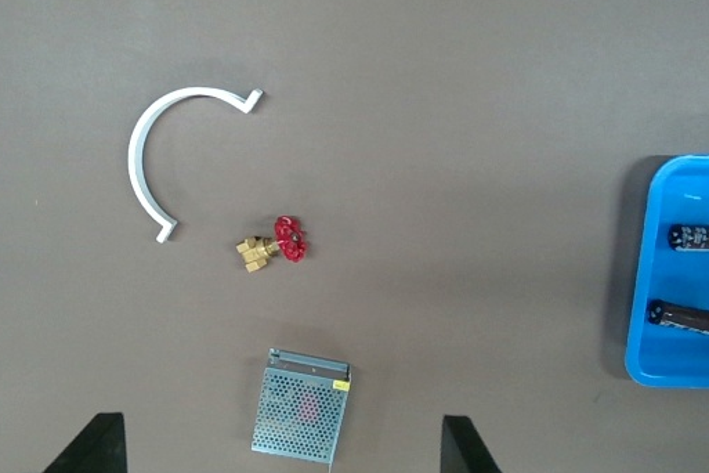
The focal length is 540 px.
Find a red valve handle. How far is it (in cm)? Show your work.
Location: (289, 235)
Edges: (282, 216), (299, 260)
Apparent size = sqrt((299 - 282)^2 + (260 - 216)^2) = 47 px
True size: about 5.1 cm
Distance from the camera = focal length * true size / apparent size = 540 * 5.1 / 47 = 58.6 cm
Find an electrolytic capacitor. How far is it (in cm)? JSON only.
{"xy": [664, 313], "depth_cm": 59.8}
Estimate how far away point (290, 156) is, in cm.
59.6
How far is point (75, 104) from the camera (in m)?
0.59
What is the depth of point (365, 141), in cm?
59.1
